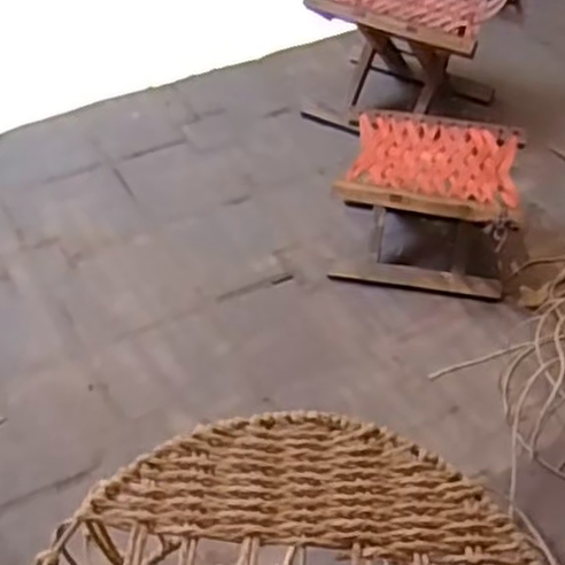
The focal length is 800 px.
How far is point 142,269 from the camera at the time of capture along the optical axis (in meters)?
1.369

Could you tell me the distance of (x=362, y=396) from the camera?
1185mm

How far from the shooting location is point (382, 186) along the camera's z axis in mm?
1246

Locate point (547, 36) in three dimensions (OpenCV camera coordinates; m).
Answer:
(0.654, -0.595, 2.068)

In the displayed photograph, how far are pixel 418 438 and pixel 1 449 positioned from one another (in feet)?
1.912

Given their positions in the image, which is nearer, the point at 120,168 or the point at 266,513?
the point at 266,513

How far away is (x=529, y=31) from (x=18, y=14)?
4.279 feet

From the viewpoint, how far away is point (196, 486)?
1.427ft

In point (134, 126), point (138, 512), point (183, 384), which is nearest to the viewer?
point (138, 512)

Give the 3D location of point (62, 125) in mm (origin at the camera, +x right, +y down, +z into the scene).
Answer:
(-433, -301, 1688)

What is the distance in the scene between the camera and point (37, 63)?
213.8 cm

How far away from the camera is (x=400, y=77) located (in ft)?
5.950

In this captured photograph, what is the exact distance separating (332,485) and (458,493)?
0.074 metres

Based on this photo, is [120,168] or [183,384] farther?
[120,168]

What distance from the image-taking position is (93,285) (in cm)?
134.1

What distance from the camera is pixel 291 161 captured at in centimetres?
159.7

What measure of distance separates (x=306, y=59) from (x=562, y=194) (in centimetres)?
64.8

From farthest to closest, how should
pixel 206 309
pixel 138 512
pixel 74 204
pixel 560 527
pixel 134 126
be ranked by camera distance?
1. pixel 134 126
2. pixel 74 204
3. pixel 206 309
4. pixel 560 527
5. pixel 138 512

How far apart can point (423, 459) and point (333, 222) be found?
1.033 metres

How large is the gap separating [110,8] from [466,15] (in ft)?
3.521

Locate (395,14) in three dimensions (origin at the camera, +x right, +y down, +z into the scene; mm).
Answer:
(205, -470, 1523)

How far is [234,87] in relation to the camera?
178.7 centimetres
